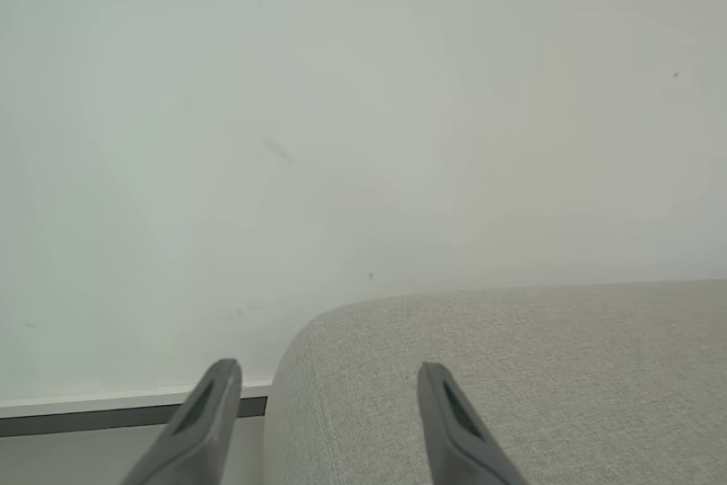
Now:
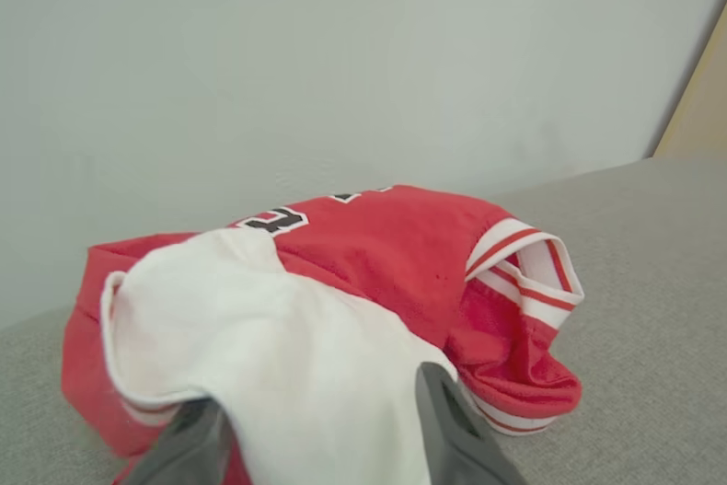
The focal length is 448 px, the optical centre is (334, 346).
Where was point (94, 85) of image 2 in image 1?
[392, 162]
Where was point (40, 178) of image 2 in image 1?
[338, 219]
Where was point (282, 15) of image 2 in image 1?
[532, 124]
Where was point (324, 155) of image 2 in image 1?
[539, 230]
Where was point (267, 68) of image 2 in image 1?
[511, 161]
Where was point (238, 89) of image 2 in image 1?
[486, 174]
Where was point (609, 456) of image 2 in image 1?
out of view
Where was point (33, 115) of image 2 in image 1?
[349, 177]
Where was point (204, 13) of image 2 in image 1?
[477, 120]
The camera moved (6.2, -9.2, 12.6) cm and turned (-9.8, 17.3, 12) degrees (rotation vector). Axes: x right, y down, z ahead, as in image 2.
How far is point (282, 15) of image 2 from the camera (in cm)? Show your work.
Match in image 1: (532, 124)
Lens distortion: too large to triangulate
Estimated depth ≈ 43.7 cm
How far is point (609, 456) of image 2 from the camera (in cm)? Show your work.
Match in image 1: out of view, so can't triangulate
Estimated depth ≈ 18.5 cm
